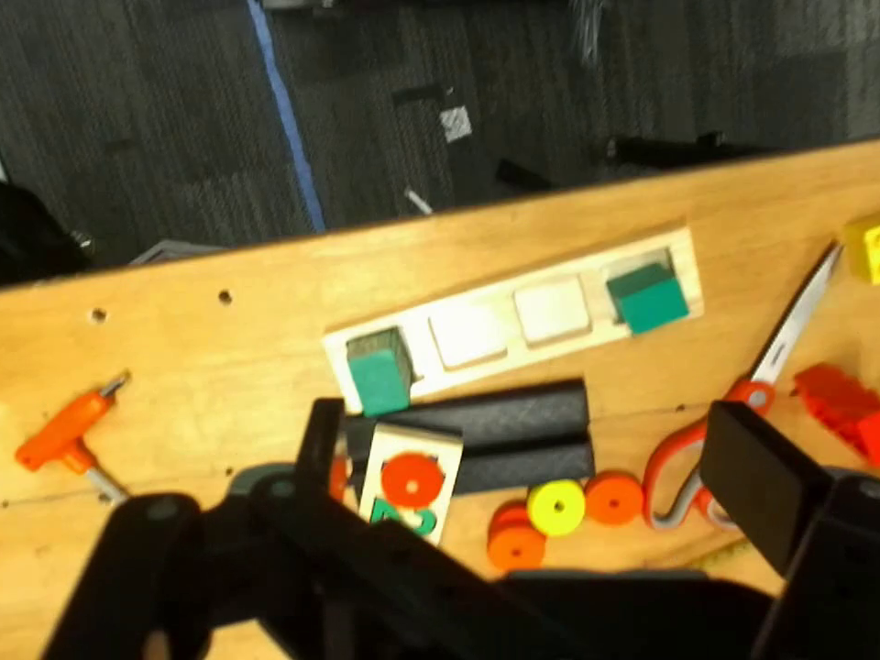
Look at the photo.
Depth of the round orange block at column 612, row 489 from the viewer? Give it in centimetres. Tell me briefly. 42.3 centimeters from the camera.
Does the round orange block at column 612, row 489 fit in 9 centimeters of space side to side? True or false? true
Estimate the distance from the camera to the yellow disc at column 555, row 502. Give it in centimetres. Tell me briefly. That's 42.5 centimeters.
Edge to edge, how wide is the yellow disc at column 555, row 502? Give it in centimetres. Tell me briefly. Looks like 3.7 centimeters.
